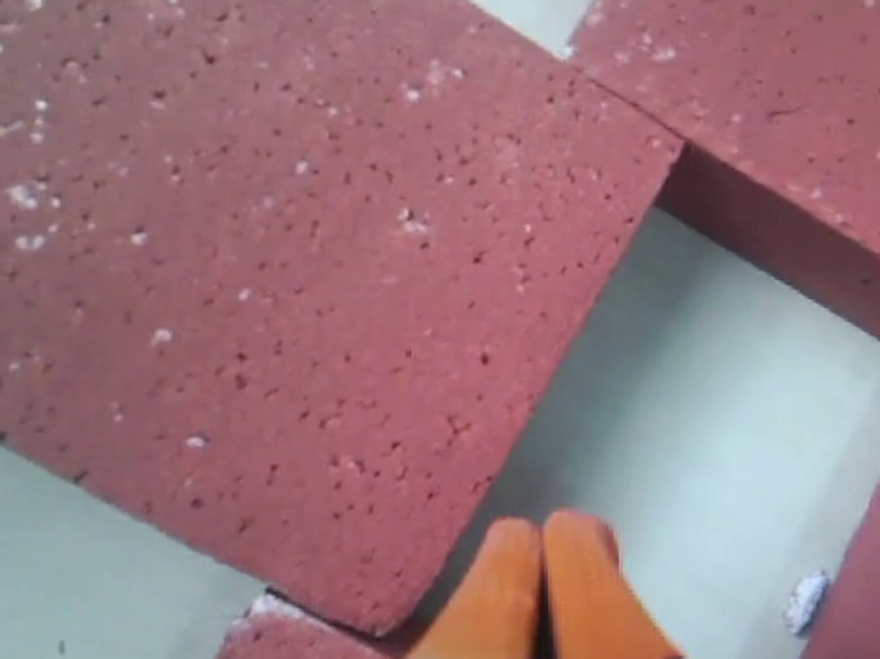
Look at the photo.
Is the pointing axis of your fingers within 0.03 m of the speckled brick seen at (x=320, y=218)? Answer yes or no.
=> No
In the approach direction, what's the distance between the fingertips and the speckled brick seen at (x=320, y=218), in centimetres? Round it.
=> 6
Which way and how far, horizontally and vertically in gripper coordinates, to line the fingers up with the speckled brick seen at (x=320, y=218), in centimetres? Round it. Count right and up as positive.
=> (-4, 4)
